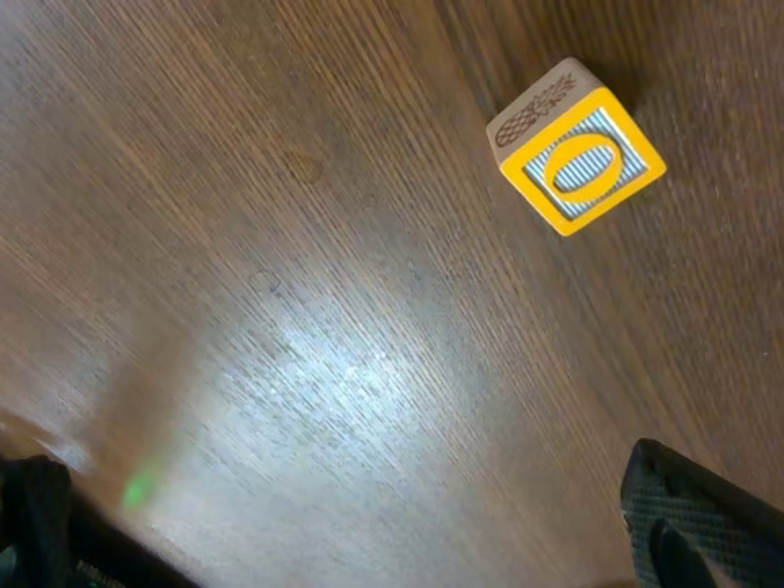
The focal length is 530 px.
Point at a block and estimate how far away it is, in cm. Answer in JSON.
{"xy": [577, 155], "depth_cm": 13.2}
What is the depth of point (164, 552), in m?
0.356
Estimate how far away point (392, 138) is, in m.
0.166
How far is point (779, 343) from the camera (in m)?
0.194
